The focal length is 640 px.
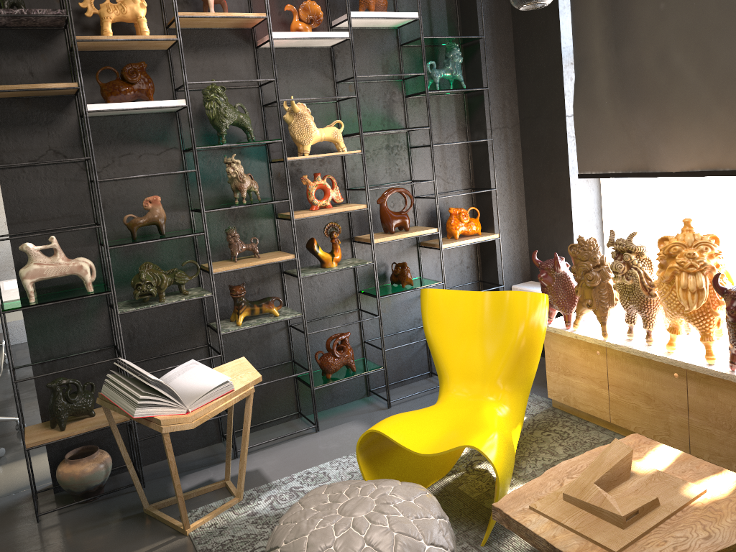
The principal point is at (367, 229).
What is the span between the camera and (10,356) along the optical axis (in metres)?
3.21

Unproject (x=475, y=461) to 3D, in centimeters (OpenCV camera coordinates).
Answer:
(54, 117, 322)

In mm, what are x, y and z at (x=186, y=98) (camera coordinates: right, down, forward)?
(-940, -682, 3291)

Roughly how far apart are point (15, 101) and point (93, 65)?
417 mm

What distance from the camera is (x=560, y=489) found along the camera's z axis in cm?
232

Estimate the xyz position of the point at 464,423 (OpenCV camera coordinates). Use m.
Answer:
(0.43, 0.86, 2.83)

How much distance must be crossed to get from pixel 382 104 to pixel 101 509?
281 centimetres

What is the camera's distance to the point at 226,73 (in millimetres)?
3656

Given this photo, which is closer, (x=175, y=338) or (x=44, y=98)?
(x=44, y=98)

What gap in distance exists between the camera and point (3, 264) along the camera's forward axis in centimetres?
323

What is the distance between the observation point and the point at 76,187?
3315mm

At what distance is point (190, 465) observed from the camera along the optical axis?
11.5 ft

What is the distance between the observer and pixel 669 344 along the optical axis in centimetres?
299

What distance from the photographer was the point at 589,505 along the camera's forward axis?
2161 mm

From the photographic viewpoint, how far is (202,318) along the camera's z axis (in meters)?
3.67

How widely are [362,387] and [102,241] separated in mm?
1882

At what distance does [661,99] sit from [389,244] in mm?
1840

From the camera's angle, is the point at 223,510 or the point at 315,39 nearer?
the point at 223,510

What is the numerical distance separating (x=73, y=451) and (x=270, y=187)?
5.81 feet

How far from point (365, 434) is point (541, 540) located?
0.89 meters

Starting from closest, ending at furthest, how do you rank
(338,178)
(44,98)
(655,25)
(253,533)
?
(253,533) → (44,98) → (655,25) → (338,178)

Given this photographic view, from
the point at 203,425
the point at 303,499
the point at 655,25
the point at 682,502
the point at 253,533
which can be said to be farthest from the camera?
the point at 203,425

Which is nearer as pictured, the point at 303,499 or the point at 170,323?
the point at 303,499
